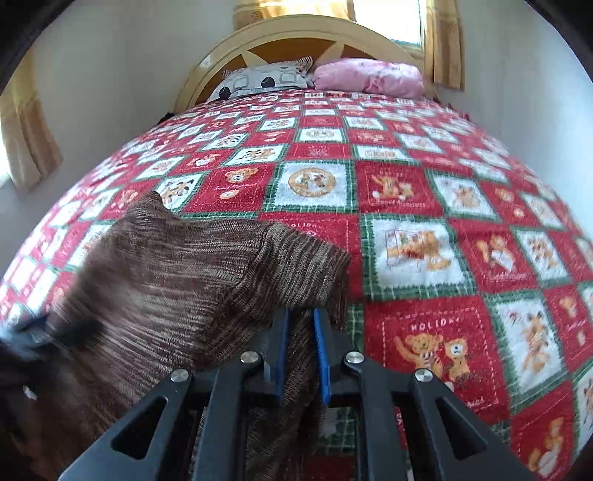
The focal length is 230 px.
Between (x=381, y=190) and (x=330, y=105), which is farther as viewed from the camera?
(x=330, y=105)

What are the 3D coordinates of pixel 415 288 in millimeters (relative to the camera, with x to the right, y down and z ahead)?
(79, 23, 141)

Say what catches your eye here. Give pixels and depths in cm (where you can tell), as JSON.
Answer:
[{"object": "grey pillow", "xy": [259, 79], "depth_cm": 95.9}, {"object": "wooden headboard", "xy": [296, 26]}, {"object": "pink pillow", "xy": [370, 76], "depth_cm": 79.1}, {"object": "brown striped knit garment", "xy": [178, 281], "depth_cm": 12.6}]

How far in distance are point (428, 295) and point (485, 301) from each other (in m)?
0.051

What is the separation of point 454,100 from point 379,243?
1.686m

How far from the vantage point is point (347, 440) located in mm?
79

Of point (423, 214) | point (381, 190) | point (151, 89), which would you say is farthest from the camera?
point (151, 89)

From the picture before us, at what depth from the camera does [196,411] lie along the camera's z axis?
56mm

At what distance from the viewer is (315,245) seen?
135mm

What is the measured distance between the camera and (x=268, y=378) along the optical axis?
0.220 ft

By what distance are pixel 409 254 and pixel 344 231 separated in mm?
58

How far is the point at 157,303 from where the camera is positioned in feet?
0.379

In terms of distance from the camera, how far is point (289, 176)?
0.825 ft

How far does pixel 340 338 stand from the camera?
87 millimetres

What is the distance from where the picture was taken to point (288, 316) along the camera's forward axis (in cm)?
10.3

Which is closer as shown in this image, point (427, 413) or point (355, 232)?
point (427, 413)

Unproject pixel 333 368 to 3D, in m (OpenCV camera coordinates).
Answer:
(0.011, 0.038, 0.070)

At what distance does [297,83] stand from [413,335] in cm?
125.2
